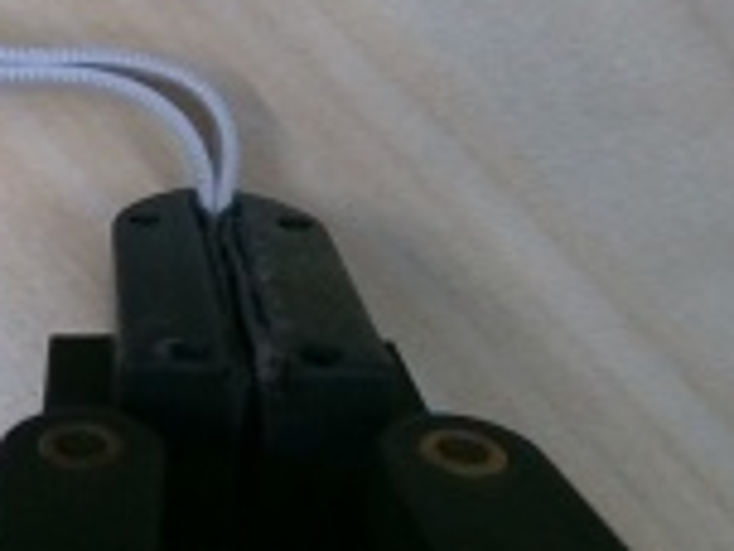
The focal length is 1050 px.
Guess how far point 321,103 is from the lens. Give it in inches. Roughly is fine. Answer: Around 4 inches.
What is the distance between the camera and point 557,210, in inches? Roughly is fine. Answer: Depth: 5 inches.
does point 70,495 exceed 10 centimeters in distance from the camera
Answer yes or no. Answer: no
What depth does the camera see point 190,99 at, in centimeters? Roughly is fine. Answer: 11 centimeters or so.
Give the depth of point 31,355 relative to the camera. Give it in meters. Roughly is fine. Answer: The camera is 0.11 meters from point 31,355.
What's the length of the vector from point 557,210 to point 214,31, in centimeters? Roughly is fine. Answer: Somewhere around 4 centimeters.
